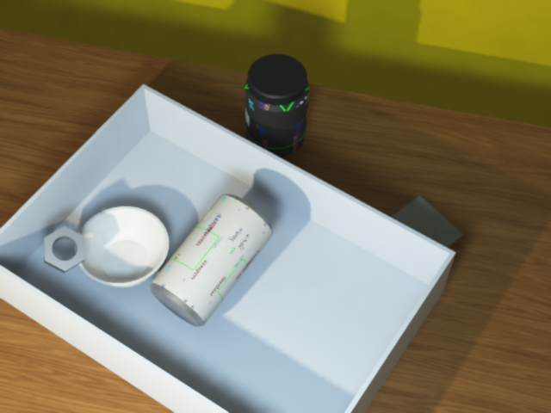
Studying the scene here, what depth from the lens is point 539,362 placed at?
95.3cm

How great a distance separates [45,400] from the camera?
3.028ft

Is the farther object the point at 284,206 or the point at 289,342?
the point at 284,206

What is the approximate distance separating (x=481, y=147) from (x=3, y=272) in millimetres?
542

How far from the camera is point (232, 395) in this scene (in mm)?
926

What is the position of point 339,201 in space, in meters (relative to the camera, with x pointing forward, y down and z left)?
(0.982, -0.005, -0.065)

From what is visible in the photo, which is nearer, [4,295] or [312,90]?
[4,295]

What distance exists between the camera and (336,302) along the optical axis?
3.228ft

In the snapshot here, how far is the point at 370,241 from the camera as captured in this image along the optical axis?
100.2 centimetres

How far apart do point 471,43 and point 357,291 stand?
45.6 cm

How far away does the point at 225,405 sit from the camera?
0.920 metres

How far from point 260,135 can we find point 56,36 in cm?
54.0

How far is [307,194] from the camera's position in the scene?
100.7 centimetres

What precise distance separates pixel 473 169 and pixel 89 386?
479mm

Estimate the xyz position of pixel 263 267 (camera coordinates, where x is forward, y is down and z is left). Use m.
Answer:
(1.006, 0.063, 0.013)

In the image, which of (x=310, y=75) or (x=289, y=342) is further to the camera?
(x=310, y=75)

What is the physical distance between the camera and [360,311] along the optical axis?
0.978 m

